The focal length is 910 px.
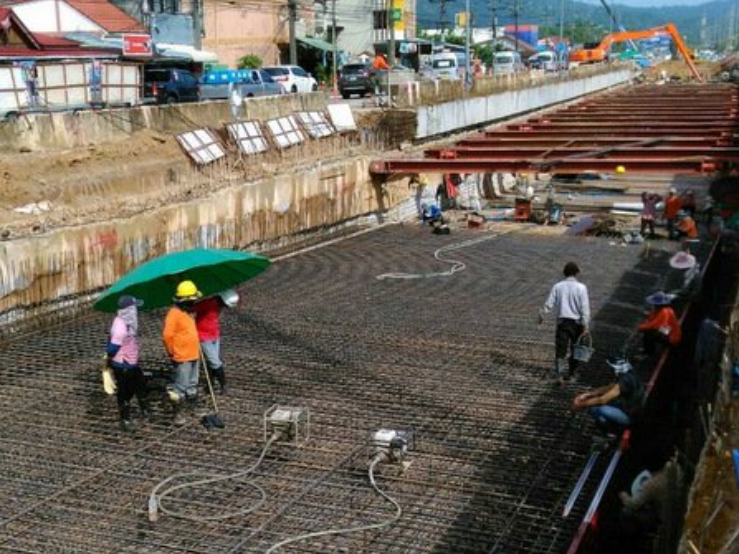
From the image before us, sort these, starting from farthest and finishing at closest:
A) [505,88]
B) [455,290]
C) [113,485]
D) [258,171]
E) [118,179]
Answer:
[505,88], [258,171], [118,179], [455,290], [113,485]

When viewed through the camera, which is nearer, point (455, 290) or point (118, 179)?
point (455, 290)

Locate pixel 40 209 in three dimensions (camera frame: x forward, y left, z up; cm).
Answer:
(1667, 614, 126)

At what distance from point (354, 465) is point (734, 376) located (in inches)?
138

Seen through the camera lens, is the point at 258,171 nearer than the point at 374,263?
No

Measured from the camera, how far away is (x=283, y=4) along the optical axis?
172 feet

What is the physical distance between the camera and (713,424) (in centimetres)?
695

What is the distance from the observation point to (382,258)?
58.8 ft

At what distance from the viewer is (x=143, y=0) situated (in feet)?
135

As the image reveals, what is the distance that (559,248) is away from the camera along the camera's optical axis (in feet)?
62.8

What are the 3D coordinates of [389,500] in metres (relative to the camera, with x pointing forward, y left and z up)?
(7.42, -0.16, -1.81)

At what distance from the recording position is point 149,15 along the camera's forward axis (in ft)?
130

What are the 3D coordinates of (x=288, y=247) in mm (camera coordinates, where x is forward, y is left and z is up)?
(18865, 1690, 619)

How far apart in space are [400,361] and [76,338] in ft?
14.6

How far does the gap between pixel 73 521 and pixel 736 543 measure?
476cm

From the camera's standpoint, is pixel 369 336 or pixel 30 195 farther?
pixel 30 195

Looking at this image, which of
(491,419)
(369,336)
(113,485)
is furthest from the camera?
(369,336)

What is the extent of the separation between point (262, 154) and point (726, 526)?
1820cm

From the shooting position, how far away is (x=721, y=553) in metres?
5.30

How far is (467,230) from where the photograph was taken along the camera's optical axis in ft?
71.3

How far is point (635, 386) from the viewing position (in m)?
8.35

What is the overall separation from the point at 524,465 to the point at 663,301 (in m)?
3.64

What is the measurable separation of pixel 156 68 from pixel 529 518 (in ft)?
81.4
